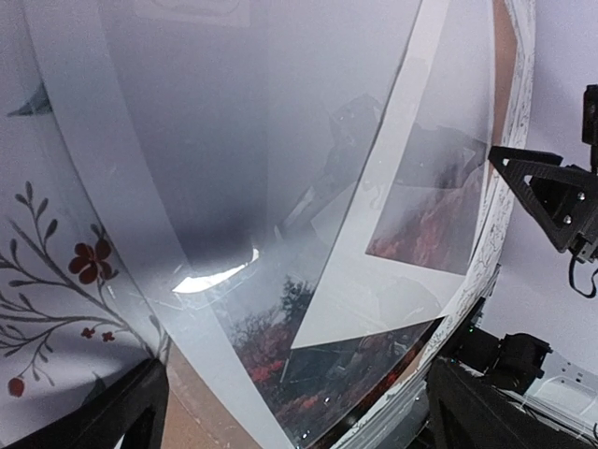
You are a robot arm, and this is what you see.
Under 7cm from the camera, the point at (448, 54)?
no

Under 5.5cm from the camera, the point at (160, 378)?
no

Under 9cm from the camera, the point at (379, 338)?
no

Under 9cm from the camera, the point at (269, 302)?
no

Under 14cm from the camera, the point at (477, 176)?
no

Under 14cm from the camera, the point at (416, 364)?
no

